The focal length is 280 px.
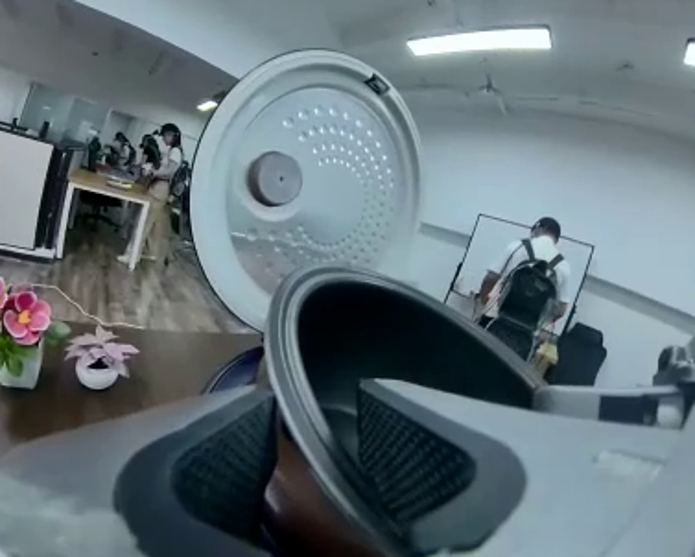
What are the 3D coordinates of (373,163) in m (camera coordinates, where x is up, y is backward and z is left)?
(0.118, -0.271, -0.028)

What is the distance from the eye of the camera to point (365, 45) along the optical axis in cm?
249.3

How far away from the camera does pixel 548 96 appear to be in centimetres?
215.4

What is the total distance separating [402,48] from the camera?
251.5cm

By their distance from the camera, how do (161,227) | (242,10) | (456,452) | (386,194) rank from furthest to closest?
1. (161,227)
2. (242,10)
3. (386,194)
4. (456,452)

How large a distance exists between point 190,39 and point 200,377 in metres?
2.783

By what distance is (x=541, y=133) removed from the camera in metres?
2.478

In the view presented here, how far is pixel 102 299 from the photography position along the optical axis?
1.568 metres

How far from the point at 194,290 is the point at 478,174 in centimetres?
327.4

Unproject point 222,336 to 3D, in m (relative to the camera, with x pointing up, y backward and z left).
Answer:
(-0.137, -0.588, 0.279)

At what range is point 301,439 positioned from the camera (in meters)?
0.089

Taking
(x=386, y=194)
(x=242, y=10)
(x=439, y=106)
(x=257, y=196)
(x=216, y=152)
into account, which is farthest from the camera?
(x=439, y=106)

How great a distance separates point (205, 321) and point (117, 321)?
67.0cm

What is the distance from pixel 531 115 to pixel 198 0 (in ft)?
11.725

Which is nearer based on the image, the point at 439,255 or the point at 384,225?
the point at 384,225

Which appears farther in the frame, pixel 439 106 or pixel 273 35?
pixel 439 106

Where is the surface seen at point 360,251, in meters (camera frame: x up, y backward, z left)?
(0.028, -0.298, -0.014)

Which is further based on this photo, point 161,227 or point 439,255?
point 439,255

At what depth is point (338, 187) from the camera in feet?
0.820

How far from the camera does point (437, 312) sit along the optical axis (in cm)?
20.4

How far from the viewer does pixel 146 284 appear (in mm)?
2088

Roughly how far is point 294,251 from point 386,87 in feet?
0.604

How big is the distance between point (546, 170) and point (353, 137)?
10.455 ft
